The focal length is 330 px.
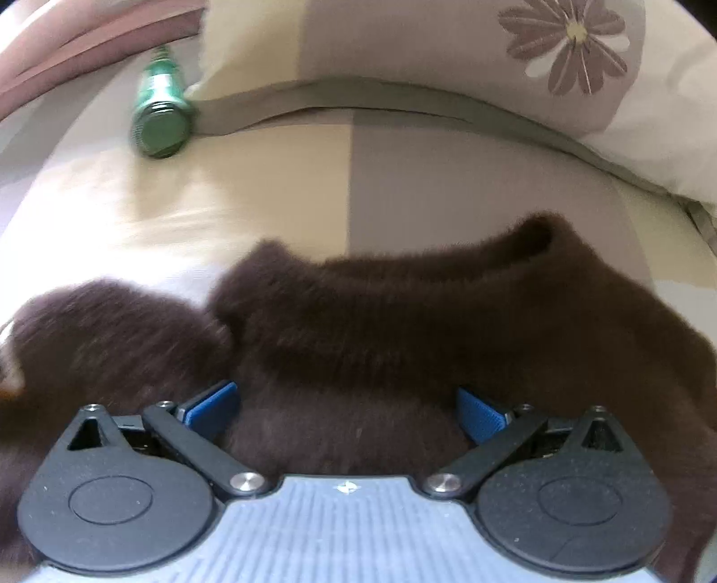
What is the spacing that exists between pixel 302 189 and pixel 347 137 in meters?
0.058

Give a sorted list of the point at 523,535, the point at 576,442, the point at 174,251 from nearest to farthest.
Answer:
the point at 523,535
the point at 576,442
the point at 174,251

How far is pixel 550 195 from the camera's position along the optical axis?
0.638 ft

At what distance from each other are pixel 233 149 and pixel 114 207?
0.308 feet

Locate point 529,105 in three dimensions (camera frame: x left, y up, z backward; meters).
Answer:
(-0.134, 0.152, -0.189)

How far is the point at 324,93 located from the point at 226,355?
195 millimetres

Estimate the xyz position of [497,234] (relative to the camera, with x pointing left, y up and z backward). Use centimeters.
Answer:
(-8.4, 4.2, -17.5)

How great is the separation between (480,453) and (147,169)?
258 mm

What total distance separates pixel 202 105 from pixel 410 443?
0.827ft

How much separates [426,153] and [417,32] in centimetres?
8.7

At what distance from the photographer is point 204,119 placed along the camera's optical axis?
203 millimetres

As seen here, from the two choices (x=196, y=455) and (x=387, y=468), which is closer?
(x=196, y=455)

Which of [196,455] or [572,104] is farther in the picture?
[572,104]

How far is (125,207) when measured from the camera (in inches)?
7.08

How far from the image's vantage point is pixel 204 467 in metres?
0.061

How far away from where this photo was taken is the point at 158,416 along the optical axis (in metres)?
0.076

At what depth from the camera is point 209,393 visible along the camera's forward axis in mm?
102

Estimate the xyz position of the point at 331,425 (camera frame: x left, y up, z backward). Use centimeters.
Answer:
(0.7, -4.1, -11.2)

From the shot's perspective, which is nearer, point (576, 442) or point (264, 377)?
point (576, 442)

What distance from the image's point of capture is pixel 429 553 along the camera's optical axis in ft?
0.133

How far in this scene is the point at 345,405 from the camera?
116 mm

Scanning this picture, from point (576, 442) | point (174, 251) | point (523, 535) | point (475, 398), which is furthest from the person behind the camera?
point (174, 251)

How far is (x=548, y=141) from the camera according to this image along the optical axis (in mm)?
213
